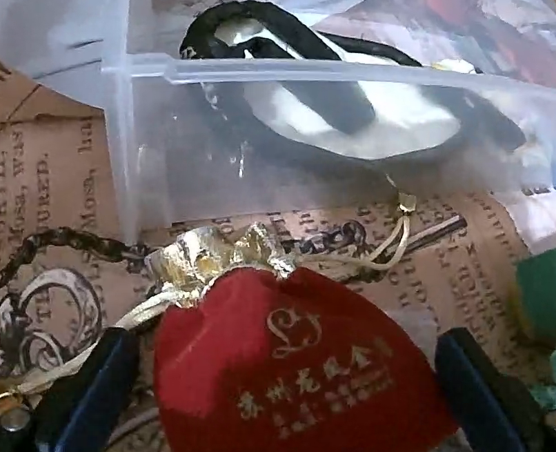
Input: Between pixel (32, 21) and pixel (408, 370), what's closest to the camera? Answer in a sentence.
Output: Pixel (408, 370) is closer.
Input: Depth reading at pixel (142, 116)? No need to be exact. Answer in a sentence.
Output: Pixel (142, 116) sits about 9 cm away.
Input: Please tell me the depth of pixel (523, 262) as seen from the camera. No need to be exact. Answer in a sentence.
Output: I'd estimate 14 cm.
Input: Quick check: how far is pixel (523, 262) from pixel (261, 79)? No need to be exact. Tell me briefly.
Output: About 12 cm.
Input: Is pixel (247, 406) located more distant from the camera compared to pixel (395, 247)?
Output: nope
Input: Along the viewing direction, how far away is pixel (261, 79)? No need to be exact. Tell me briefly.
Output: 9 cm or so.
